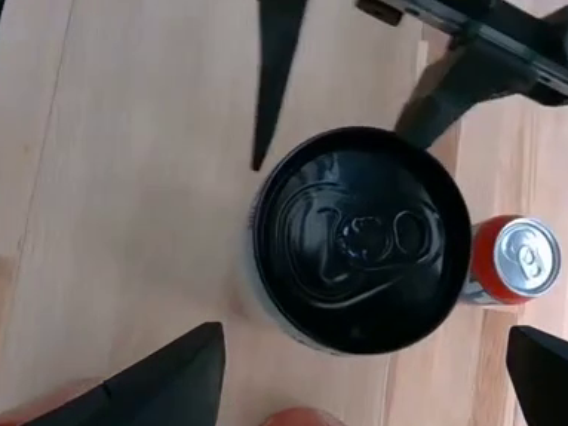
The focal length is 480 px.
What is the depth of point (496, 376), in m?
0.451
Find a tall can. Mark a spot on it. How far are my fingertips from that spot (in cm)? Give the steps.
Where the fingertips would meet: at (380, 342), depth ≈ 10.9 cm
Tall can: at (518, 254), depth ≈ 33.0 cm
Forward = object depth − fingertip depth = 33.0 − 10.9 = 22.1 cm
Right of the fingertips ≈ 11.6 cm
Down from the fingertips ≈ -2.2 cm
Distance = √(forward² + right² + down²) = √(22.1² + 11.6² + (-2.2)²) = 25.1 cm
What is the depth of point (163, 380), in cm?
7.5
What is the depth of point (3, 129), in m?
0.371
